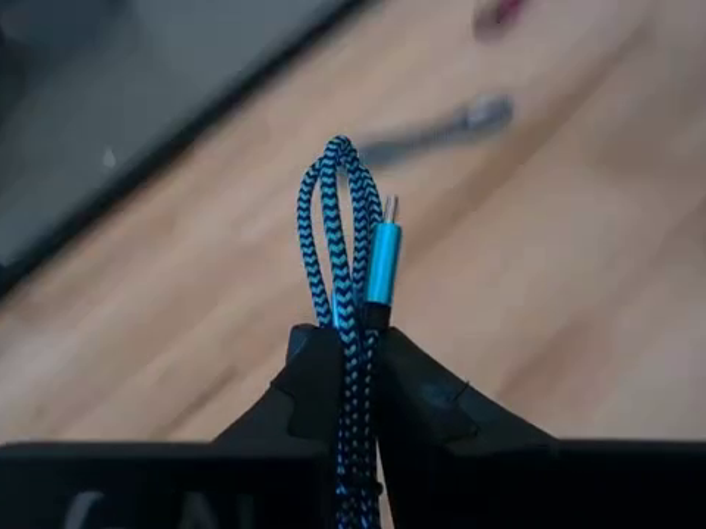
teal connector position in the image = (384, 265)
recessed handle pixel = not in frame
